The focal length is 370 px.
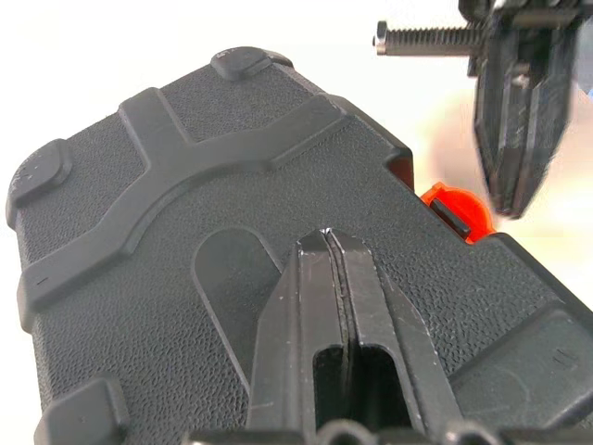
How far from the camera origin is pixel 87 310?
0.113m

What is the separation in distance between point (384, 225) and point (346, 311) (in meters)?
0.048

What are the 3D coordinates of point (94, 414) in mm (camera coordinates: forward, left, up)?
(93, 52, -49)

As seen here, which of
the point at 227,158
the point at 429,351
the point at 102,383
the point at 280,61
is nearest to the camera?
the point at 429,351

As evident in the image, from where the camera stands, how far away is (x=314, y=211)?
0.113 metres

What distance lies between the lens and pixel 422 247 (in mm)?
100

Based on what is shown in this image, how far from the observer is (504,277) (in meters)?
0.090

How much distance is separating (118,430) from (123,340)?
2.4cm

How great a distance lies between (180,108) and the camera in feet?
0.511

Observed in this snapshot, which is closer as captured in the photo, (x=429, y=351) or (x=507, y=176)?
(x=429, y=351)

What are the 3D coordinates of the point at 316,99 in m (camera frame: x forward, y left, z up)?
(0.137, -0.008, 0.047)

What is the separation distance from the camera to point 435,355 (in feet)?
0.202

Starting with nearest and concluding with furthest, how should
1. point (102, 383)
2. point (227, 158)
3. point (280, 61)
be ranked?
point (102, 383) → point (227, 158) → point (280, 61)

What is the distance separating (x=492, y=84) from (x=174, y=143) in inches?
4.85

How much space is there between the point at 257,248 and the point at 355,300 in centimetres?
5.0

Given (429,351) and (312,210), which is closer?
(429,351)

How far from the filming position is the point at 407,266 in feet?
0.323

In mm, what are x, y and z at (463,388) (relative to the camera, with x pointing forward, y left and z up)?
(79, -36, -36)

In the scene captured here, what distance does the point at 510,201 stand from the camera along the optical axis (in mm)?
138

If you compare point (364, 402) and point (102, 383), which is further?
point (102, 383)

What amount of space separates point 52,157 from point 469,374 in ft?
0.561

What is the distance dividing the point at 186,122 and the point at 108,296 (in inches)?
2.94

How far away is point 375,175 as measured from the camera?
11.6 cm
